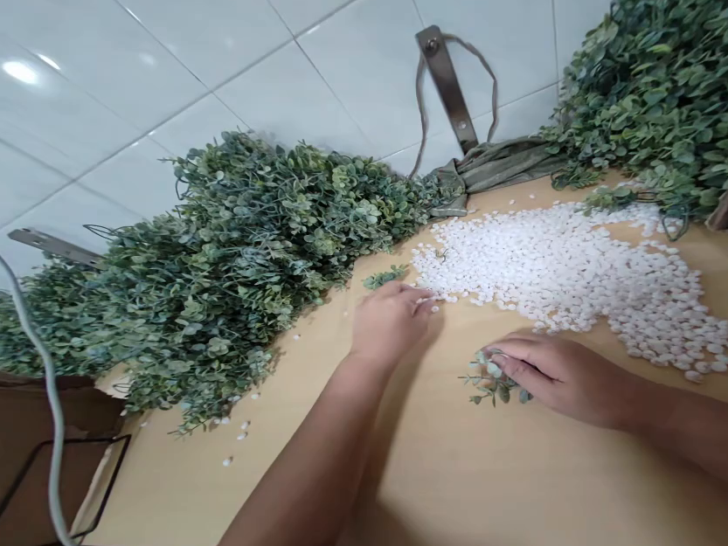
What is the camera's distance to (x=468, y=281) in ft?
1.087

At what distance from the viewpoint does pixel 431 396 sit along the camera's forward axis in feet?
0.831

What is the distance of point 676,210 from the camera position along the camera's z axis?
227mm

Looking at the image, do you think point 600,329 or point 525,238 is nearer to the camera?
point 600,329

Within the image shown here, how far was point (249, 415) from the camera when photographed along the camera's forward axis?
42.4 cm

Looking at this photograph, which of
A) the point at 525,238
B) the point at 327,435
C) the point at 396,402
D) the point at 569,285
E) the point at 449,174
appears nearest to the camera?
the point at 327,435

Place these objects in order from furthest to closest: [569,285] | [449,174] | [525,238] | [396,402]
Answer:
[449,174]
[525,238]
[396,402]
[569,285]

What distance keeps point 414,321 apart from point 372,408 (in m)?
0.106

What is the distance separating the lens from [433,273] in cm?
37.9

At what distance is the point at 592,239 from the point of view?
10.90 inches

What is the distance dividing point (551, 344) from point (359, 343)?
165 mm

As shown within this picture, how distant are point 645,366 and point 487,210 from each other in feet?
1.137

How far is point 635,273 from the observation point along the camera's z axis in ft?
0.726

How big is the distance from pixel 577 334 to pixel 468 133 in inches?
17.78

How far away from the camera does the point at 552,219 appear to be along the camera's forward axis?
1.070 feet

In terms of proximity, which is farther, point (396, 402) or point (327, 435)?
point (396, 402)

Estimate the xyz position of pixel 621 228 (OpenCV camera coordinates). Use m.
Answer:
(0.295, -0.071, 0.267)

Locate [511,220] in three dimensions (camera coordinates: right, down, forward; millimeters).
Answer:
(210, -101, 366)

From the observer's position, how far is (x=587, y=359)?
0.158m

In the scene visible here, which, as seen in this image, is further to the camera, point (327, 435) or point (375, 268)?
point (375, 268)

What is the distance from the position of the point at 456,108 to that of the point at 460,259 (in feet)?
1.023

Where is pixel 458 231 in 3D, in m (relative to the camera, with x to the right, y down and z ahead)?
(0.147, -0.087, 0.418)

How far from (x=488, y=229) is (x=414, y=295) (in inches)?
7.60
